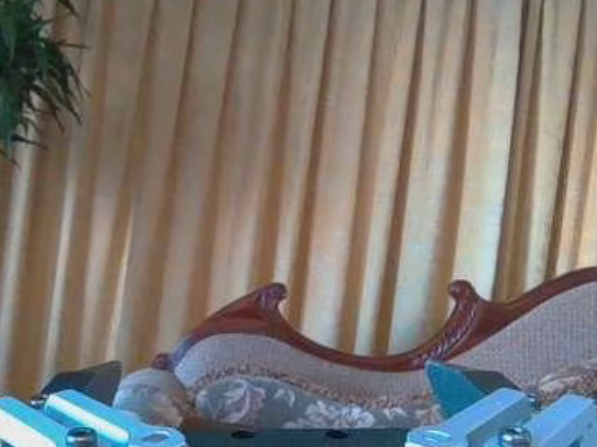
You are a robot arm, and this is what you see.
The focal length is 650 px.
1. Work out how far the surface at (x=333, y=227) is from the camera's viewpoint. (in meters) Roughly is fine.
Looks like 2.5 m.
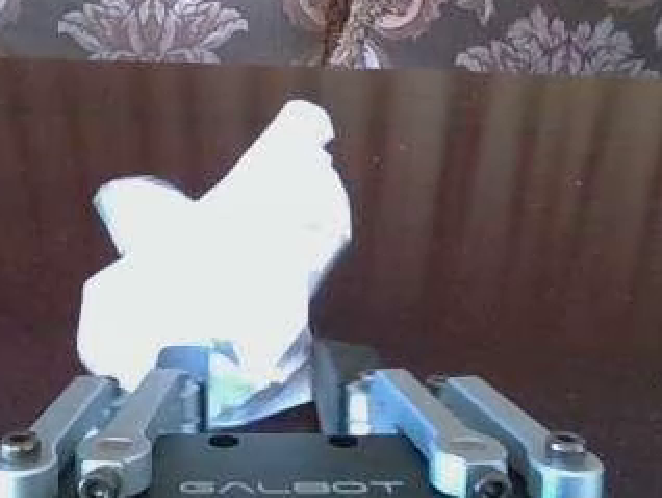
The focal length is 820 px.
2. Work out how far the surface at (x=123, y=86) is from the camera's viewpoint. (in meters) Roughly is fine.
Looks like 0.4 m.
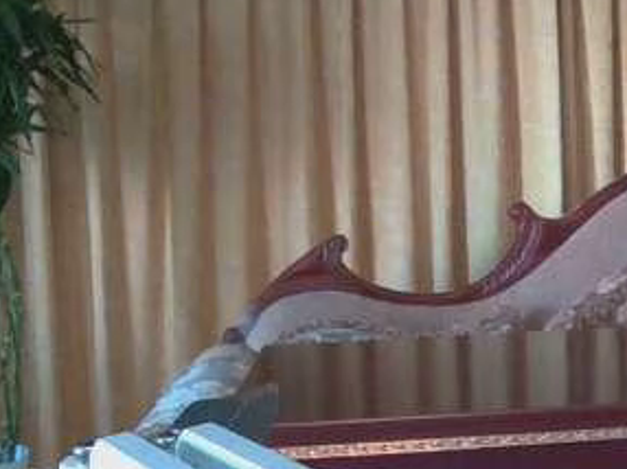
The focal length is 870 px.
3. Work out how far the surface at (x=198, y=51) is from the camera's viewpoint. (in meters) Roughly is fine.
Looks like 3.1 m.
